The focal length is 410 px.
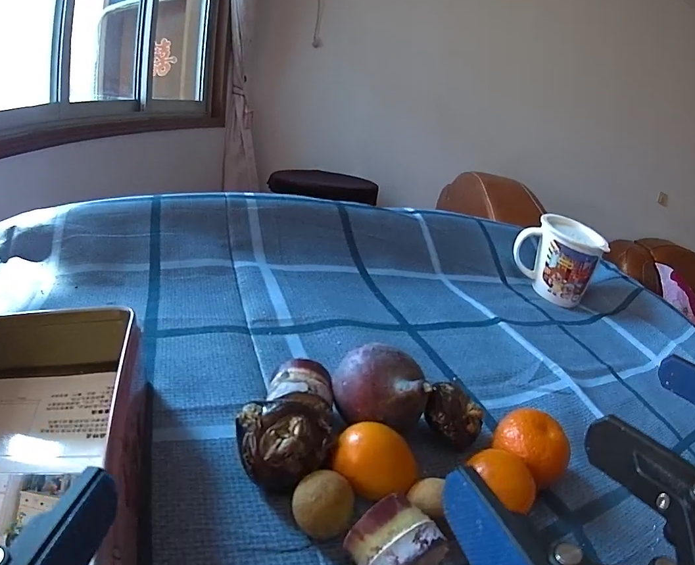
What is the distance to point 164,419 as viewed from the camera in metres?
0.188

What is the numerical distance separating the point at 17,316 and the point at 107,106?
1543 millimetres

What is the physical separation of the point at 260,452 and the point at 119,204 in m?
0.339

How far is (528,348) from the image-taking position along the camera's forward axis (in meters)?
0.329

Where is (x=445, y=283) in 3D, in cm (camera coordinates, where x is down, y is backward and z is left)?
(-0.2, -44.8, -11.1)

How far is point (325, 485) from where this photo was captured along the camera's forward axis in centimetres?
14.6

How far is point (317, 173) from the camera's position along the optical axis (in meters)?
2.274

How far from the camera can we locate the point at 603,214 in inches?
90.84

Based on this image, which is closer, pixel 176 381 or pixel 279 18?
pixel 176 381

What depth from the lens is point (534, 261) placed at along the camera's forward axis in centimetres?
52.2

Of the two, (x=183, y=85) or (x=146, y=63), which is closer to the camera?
(x=146, y=63)

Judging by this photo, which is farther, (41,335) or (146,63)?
(146,63)

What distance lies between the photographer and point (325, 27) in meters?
2.186

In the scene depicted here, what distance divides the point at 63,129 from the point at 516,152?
235.9cm

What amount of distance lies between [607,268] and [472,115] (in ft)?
6.729

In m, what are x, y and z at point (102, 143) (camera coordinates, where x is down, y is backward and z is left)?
(-0.576, -1.260, 0.883)

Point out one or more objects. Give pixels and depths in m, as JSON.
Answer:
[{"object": "big purple-brown fruit", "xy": [380, 385], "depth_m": 0.188}, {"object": "checked tablecloth", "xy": [357, 275], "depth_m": 0.408}, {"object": "open tin", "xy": [28, 327], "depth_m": 0.181}, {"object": "mug", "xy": [564, 268], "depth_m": 0.453}]

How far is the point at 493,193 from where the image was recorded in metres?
1.430
